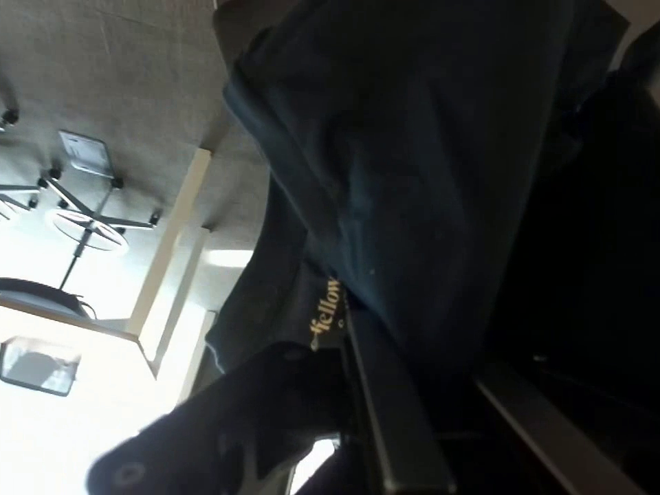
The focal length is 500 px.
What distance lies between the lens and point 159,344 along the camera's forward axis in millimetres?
2840

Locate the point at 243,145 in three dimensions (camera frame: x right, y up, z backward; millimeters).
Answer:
(-423, 499, -2439)

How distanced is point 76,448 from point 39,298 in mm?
1002

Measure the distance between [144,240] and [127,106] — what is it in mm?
1342

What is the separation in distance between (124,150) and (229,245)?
1.017m

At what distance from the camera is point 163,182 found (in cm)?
290.6

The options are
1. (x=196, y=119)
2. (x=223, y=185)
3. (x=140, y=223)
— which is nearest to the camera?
(x=196, y=119)

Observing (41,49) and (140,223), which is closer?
(41,49)

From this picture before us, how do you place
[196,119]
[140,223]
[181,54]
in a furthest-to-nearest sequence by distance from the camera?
1. [140,223]
2. [196,119]
3. [181,54]

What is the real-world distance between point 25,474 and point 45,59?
7.534ft

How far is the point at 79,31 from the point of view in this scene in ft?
6.491

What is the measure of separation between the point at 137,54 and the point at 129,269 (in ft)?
7.140

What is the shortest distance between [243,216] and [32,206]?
1622 mm

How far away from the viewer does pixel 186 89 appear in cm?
216.0

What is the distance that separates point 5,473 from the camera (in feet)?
9.032

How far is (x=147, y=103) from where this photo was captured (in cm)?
229.4

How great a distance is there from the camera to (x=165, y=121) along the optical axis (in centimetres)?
239.5

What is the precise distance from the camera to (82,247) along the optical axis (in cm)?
306.6

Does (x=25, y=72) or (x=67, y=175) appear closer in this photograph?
(x=25, y=72)

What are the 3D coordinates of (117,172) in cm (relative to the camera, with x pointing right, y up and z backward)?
(-125.7, 44.2, -289.1)

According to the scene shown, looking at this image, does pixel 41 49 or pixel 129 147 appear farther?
pixel 129 147

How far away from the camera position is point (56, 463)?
2847 mm

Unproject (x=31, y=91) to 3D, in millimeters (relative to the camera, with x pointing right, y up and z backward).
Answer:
(-1467, 770, -2375)
